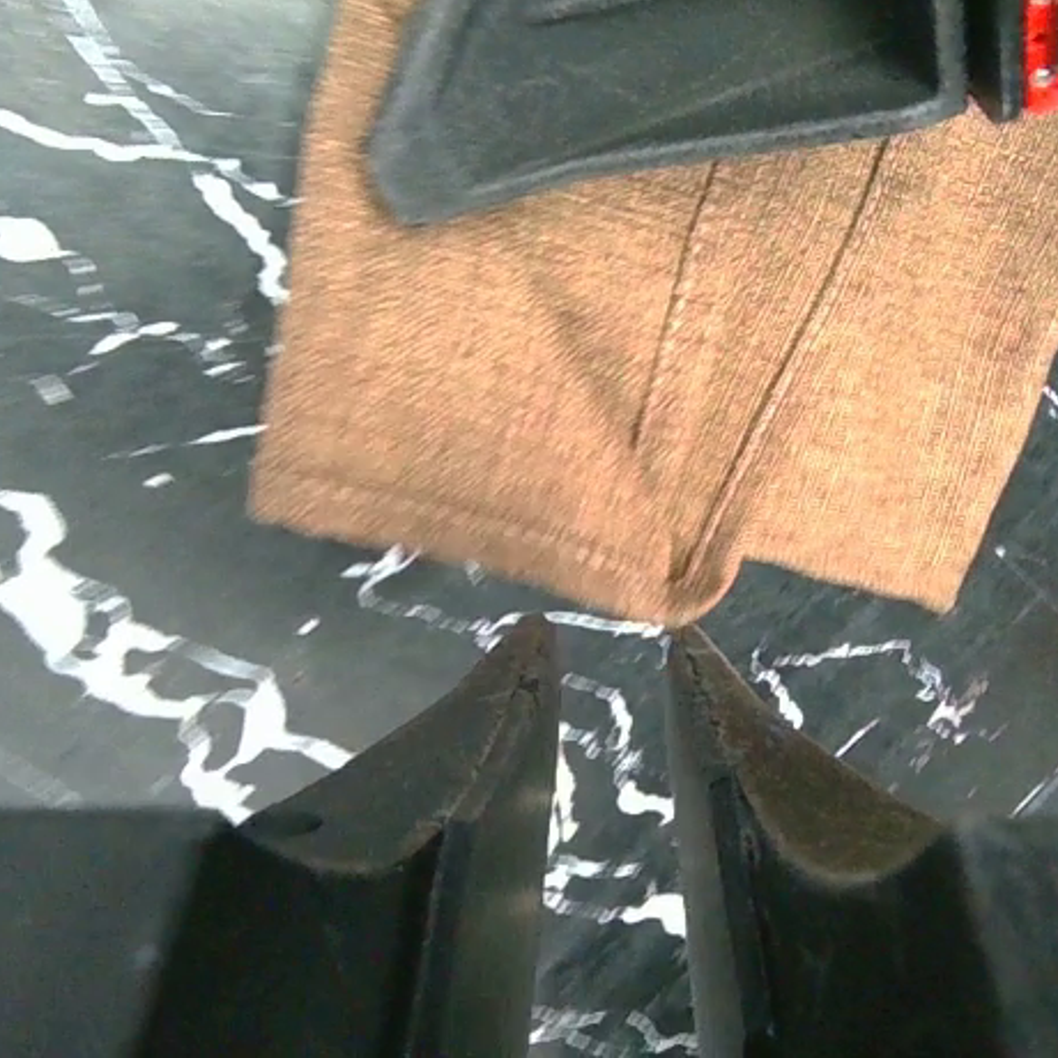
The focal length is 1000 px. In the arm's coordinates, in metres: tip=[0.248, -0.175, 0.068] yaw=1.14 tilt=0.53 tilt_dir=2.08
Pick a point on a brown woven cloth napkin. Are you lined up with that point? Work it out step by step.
Brown woven cloth napkin: at (672, 373)
Where the gripper would land: (541, 526)
Gap right in the image ≈ 0.027 m
Gap up in the image ≈ 0.026 m
Image right, in the arm's axes = (cos(yaw), sin(yaw)) = (cos(1.14), sin(1.14)) = (0.418, 0.909)
Image up, in the arm's axes = (-sin(yaw), cos(yaw)) = (-0.909, 0.418)
Move = gap right * image right + gap up * image up = 0.027 * (0.418, 0.909) + 0.026 * (-0.909, 0.418) = (-0.012, 0.035) m
Goal = tip + move = (0.248, -0.175) + (-0.012, 0.035) = (0.236, -0.140) m
Distance to move = sqrt((-0.012)^2 + 0.035^2) = 0.037 m
Lined up (within 0.02 m)? 0.037 >= 0.02, so no
